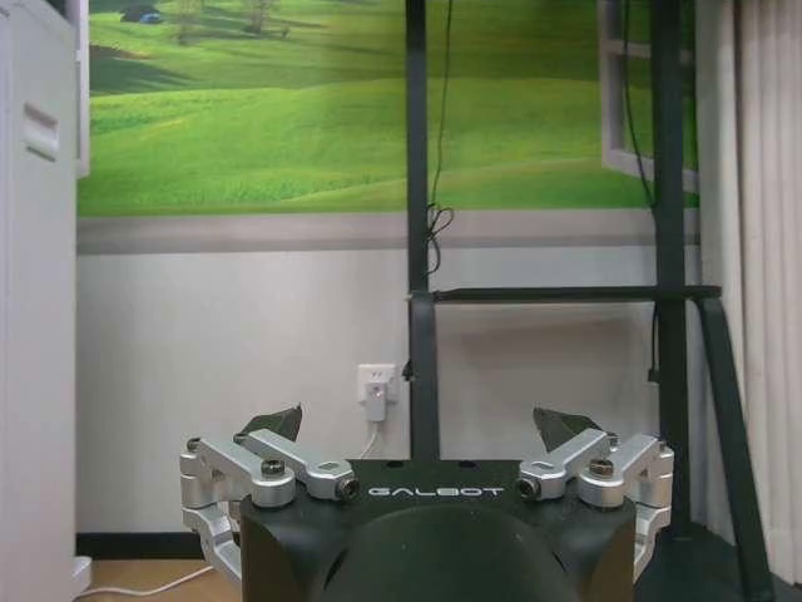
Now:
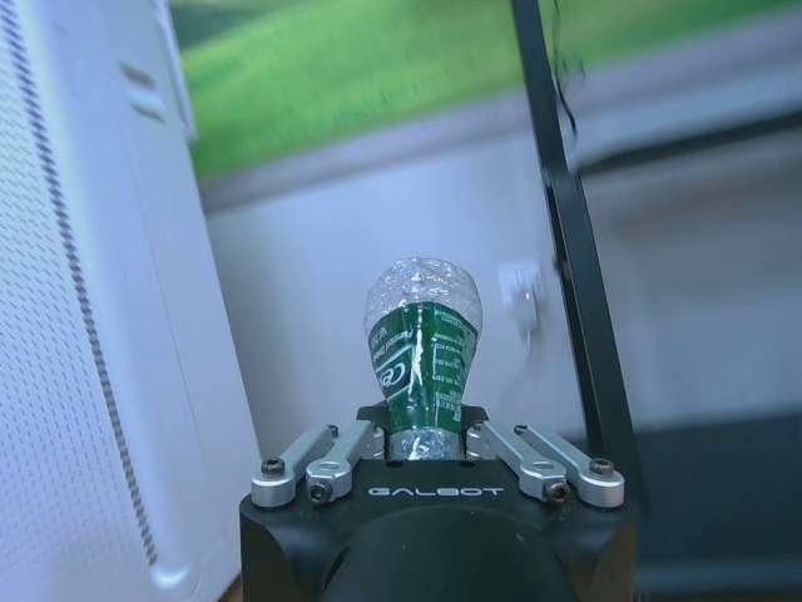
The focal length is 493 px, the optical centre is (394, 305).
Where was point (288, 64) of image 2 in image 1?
[202, 135]
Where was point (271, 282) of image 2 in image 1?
[132, 334]
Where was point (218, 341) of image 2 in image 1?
[57, 390]
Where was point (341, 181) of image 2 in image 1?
[228, 252]
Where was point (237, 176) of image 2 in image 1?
[123, 222]
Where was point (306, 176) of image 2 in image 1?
[194, 240]
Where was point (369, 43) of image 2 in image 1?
[282, 139]
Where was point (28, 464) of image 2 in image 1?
out of view
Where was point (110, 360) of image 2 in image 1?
out of view
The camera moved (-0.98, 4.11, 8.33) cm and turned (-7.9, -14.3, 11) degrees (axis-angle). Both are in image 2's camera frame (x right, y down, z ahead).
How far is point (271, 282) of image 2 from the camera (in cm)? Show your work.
Match in image 1: (132, 334)
Lens distortion: small
With the camera's turn undone = (132, 334) rotated by (7.9, 14.3, -11) degrees = (277, 300)
Disparity in y = 300 - 282 = 18 px
Pixels from centre = 300 - 305 = -5 px
Depth = (focal length × move down - pixels from centre × move ahead) / disparity = (493 × 4.11 - (-5) × 8.33) / 18 = (2026.23 - (-41.65)) / 18 = 2067.88 / 18 = 114.9 cm
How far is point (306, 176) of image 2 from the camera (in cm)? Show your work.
Match in image 1: (194, 240)
Lens distortion: small
With the camera's turn undone = (194, 240) rotated by (7.9, 14.3, -11) degrees = (309, 203)
Disparity in y = 203 - 176 = 27 px
Pixels from centre = 203 - 305 = -102 px
Depth = (focal length × move down - pixels from centre × move ahead) / disparity = (493 × 4.11 - (-102) × 8.33) / 27 = (2026.23 - (-849.66)) / 27 = 2875.89 / 27 = 106.5 cm
